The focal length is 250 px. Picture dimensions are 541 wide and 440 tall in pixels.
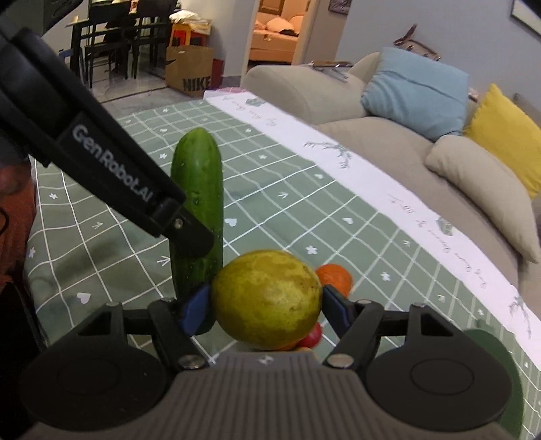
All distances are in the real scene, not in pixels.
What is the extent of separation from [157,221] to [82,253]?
0.778ft

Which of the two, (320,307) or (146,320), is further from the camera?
(320,307)

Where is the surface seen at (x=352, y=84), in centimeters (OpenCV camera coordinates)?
(34.3, -58.1, 87.3)

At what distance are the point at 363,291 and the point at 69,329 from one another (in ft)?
1.067

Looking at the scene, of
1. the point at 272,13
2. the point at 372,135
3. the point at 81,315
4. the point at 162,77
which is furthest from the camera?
the point at 272,13

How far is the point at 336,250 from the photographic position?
324 mm

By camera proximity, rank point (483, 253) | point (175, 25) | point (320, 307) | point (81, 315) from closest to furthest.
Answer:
point (320, 307)
point (81, 315)
point (483, 253)
point (175, 25)

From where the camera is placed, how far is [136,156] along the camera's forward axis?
6.1 cm

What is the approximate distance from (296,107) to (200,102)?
0.897 feet

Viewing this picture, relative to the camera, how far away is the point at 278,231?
1.080 ft

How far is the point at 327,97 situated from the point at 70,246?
2.582 feet

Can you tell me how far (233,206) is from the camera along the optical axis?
1.118ft

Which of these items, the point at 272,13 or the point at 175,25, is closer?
the point at 175,25

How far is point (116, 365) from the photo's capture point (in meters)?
0.048

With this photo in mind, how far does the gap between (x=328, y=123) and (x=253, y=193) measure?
455mm

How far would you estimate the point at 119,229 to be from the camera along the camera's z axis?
273mm

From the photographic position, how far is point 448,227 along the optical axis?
43.3 centimetres

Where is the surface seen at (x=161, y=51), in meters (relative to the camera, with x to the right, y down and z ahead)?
(-1.282, -2.116, 2.301)

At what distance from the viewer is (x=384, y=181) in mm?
489

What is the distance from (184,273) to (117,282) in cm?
13.3

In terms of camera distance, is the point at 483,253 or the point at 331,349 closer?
the point at 331,349

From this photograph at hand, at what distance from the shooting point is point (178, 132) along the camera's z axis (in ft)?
1.503

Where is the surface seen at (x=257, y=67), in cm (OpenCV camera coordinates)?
(-3.6, -54.0, 73.2)
